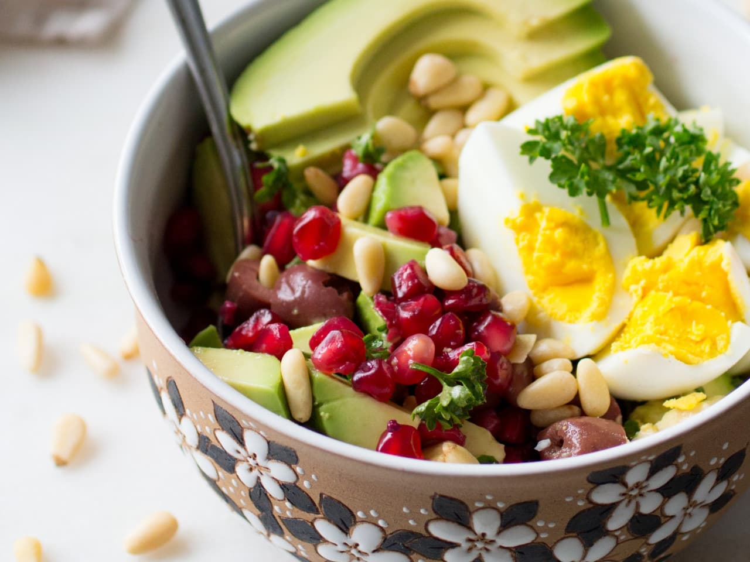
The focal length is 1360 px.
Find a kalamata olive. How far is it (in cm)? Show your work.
Pixel: (580, 437)
Edge pixels: (540, 443), (624, 430)
Span in the image = sqrt((624 - 540)^2 + (443 - 430)^2) = 85 px
Physical span: about 1.4 cm
Distance from the camera = focal length * physical span / span in the image = 1360 * 1.4 / 85 = 22.4 cm
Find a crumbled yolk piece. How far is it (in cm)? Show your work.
Pixel: (564, 262)
Edge pixels: (527, 204), (600, 319)
Span in the image = sqrt((600 - 527)^2 + (319 - 204)^2) = 136 px
Physical span: about 2.5 cm
Distance from the camera = focal length * physical span / span in the image = 1360 * 2.5 / 136 = 25.0 cm
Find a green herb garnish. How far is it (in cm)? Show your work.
Pixel: (640, 168)
Edge pixels: (527, 141), (735, 192)
Span in the image = sqrt((735 - 527)^2 + (192 - 141)^2) = 214 px
Physical span: about 4.0 cm
Distance from the camera = focal length * physical span / span in the image = 1360 * 4.0 / 214 = 25.4 cm
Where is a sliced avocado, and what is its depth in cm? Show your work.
Pixel: (374, 417)
Edge pixels: (313, 401), (503, 449)
Span in the image = sqrt((503 - 313)^2 + (449 - 401)^2) = 196 px
Physical span: about 3.3 cm
Distance from the camera = focal length * physical span / span in the image = 1360 * 3.3 / 196 = 22.9 cm
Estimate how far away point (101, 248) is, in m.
0.32
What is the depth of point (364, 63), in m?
0.28
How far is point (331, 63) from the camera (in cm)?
27.4
